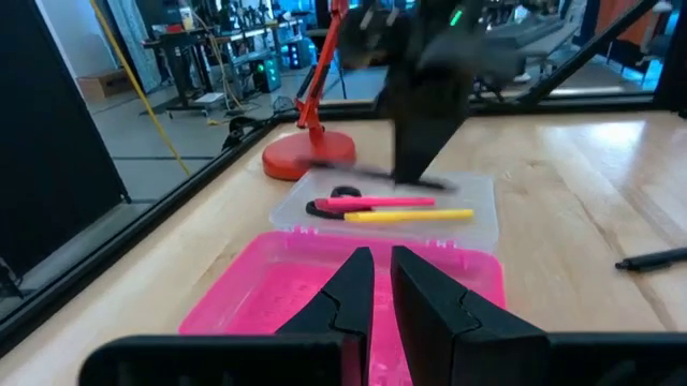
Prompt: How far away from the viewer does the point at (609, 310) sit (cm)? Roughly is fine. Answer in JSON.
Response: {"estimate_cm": 27}

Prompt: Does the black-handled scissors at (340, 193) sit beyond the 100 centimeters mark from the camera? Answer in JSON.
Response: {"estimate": false}

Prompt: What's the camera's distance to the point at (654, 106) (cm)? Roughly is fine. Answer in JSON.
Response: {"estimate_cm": 61}

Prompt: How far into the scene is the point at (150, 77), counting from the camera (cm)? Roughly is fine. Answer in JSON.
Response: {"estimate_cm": 455}

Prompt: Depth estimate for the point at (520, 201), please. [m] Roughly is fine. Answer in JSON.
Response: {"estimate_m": 0.41}

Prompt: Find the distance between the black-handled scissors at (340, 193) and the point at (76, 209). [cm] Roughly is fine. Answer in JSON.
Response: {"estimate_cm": 241}

